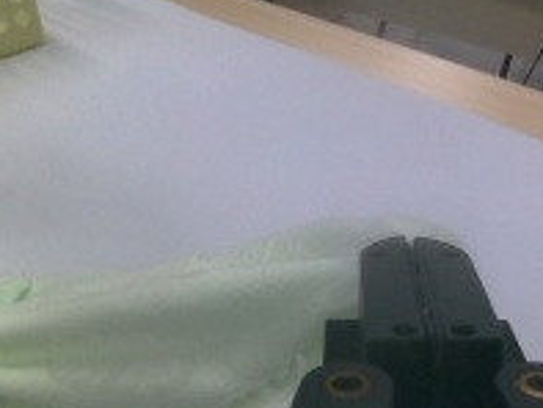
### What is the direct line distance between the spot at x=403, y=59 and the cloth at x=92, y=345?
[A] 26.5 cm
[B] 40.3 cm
[B]

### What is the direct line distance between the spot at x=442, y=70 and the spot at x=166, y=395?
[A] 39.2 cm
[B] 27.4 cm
[A]

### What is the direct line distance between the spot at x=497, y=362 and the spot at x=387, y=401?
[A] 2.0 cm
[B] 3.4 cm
[A]

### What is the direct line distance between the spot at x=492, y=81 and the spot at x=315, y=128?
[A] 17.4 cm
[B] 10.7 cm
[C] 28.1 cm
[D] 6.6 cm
[A]

